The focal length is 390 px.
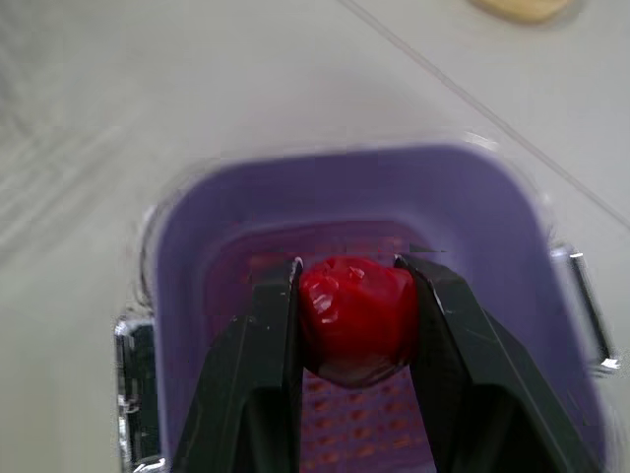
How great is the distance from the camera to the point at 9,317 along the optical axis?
0.594 ft

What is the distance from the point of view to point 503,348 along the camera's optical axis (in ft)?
0.201

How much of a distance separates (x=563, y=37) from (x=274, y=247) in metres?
0.262

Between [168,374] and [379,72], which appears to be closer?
[168,374]

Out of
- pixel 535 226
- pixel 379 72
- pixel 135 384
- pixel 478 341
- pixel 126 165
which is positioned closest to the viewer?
pixel 478 341

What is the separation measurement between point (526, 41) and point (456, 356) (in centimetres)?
29.1

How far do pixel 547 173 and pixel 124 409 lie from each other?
0.261 metres

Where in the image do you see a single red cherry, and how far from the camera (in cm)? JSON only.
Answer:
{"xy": [356, 315], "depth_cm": 7.4}

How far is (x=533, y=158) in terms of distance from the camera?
24.7cm

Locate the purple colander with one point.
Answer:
[247,197]

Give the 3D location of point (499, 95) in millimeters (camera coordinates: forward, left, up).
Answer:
(256, -122, 96)

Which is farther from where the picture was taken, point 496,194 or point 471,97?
point 471,97

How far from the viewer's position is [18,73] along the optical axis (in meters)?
0.213

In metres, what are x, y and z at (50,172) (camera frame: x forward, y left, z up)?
(0.202, 0.142, 0.034)

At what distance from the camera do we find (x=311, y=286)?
0.256ft

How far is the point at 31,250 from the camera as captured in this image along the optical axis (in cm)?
19.1

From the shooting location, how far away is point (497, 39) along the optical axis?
0.268 metres

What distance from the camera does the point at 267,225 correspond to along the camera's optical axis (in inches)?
7.85
